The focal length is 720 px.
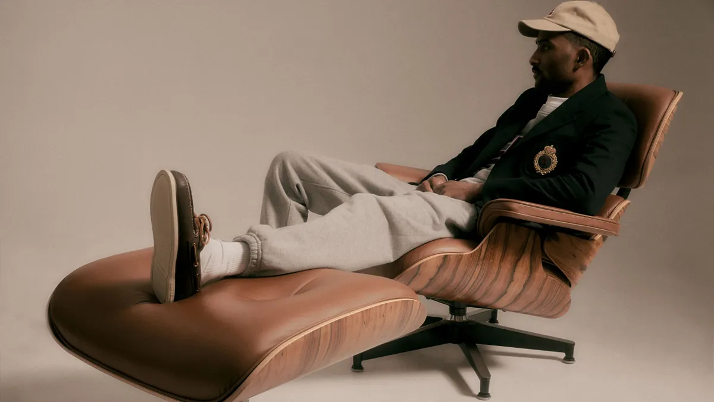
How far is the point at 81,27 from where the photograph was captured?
338cm

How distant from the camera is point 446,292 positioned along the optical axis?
1930 mm

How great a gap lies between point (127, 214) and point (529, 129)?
1846mm

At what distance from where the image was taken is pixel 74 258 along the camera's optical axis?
2.90 meters

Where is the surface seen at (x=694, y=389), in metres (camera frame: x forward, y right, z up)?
(2.17, 1.02, -0.57)

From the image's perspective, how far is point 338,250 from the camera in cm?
170

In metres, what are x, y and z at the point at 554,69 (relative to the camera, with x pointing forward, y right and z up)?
(2.26, 0.62, 0.41)

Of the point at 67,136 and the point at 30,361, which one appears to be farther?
the point at 67,136

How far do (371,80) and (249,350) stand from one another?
2.64 meters

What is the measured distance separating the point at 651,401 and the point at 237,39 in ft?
8.18

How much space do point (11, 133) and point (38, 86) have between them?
25 centimetres

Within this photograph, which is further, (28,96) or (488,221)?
(28,96)

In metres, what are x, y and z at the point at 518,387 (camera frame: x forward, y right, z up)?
(2.10, 0.47, -0.55)

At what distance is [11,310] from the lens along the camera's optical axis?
2.40m

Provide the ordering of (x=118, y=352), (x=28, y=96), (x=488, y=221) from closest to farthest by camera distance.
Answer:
(x=118, y=352)
(x=488, y=221)
(x=28, y=96)

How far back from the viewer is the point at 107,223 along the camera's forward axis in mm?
3180

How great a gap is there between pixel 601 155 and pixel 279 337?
117 cm

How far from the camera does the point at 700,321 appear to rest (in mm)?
2752

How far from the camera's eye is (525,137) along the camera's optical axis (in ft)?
7.24

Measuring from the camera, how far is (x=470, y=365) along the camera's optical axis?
2193 millimetres

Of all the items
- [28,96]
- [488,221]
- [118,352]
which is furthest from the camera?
[28,96]

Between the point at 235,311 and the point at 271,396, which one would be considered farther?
the point at 271,396

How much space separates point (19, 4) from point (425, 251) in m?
2.52
